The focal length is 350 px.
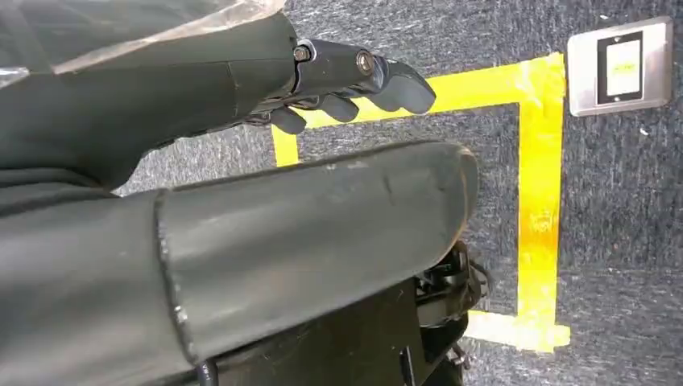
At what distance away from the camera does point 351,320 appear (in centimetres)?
18.6

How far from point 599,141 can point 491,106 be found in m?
0.169

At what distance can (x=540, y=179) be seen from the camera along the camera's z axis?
22.51 inches

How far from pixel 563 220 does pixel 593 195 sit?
5.9 cm

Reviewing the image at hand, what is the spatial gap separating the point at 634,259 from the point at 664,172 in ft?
0.469

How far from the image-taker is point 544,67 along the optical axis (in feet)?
1.758

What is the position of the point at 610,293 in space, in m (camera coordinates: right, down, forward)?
(0.440, 0.166, 0.571)

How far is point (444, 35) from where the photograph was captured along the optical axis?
58.1 cm

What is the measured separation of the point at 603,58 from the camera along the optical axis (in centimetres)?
50.5

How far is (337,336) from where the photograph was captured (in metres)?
0.179

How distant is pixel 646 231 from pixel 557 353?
0.877 ft

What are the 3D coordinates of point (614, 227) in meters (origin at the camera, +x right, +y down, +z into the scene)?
(0.426, 0.052, 0.545)

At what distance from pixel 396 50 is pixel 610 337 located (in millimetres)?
625

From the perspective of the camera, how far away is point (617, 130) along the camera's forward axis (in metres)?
0.517

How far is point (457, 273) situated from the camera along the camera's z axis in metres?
0.256

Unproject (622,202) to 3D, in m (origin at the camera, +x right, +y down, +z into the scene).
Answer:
(0.430, 0.012, 0.534)

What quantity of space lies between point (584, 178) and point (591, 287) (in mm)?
190

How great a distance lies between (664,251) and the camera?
52.8 centimetres
